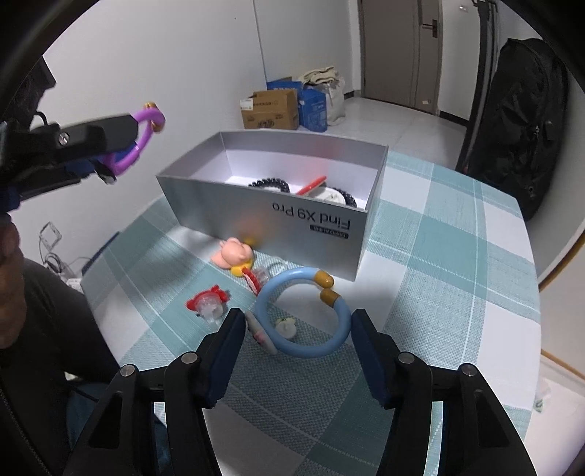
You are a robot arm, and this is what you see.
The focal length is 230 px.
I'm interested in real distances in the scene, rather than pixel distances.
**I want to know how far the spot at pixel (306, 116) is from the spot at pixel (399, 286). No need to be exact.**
Looks like 50in.

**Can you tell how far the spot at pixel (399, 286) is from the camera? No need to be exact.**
Estimated at 6in.

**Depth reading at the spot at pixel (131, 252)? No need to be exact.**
Somewhere near 8in.

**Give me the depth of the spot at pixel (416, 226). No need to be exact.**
It's 7in away.

